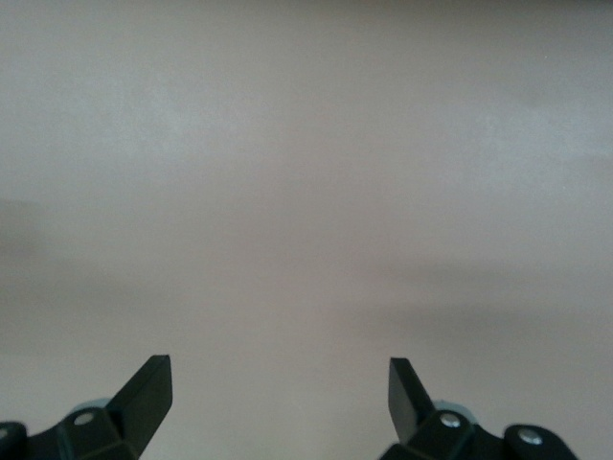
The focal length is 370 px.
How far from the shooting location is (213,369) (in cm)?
59.1

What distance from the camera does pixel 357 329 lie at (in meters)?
0.580

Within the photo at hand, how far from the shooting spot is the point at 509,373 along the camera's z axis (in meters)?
0.588

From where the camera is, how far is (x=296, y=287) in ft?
1.878

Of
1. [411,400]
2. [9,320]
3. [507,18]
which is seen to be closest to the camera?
[411,400]

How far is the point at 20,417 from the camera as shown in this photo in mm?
603

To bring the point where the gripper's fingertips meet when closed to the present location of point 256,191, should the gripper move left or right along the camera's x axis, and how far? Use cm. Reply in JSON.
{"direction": "left", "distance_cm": 6.8}

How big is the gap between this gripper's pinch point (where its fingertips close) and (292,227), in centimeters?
40.2

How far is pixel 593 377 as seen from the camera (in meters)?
0.587

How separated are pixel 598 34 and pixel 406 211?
36.3cm

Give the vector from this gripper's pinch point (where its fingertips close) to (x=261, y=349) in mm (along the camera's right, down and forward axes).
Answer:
(-64, 127, 422)

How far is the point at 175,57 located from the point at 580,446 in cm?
87.7

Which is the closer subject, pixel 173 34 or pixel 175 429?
pixel 173 34

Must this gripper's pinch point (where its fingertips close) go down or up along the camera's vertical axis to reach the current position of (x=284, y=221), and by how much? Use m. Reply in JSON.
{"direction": "up", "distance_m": 0.074}

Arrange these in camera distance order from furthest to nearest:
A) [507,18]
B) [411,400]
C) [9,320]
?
[9,320] > [507,18] > [411,400]

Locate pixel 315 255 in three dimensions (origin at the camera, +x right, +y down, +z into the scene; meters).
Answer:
(0.010, 0.036, 0.566)

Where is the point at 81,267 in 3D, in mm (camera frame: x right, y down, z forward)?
(-352, 56, 570)

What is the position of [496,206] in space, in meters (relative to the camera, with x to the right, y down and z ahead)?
(0.282, -0.038, 0.555)

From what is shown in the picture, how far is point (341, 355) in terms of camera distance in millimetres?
586

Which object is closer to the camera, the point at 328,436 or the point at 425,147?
the point at 425,147

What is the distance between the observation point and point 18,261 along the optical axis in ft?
1.869

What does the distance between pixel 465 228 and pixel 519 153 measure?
135mm

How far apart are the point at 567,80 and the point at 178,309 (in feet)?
2.202

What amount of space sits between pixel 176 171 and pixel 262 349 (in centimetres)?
30.5

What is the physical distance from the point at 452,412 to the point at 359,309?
47.4 centimetres

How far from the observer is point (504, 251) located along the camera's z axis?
56.3 cm

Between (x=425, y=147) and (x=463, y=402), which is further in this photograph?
(x=463, y=402)
